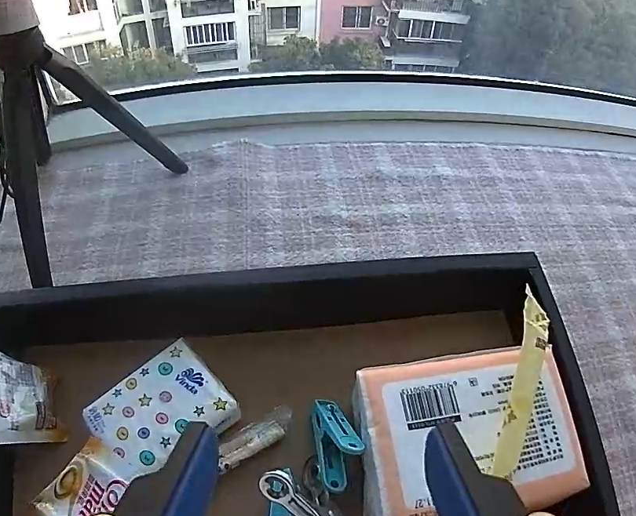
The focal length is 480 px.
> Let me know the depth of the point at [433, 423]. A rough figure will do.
The camera is 21 cm from the point at [433, 423].
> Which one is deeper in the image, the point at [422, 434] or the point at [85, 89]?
The point at [85, 89] is the farther one.
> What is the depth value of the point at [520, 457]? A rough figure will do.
I'd estimate 20 cm.
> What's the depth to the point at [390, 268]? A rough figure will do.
About 27 cm.
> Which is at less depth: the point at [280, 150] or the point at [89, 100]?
The point at [89, 100] is the nearer one.
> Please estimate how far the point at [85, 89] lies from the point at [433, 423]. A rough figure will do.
Roughly 28 cm.
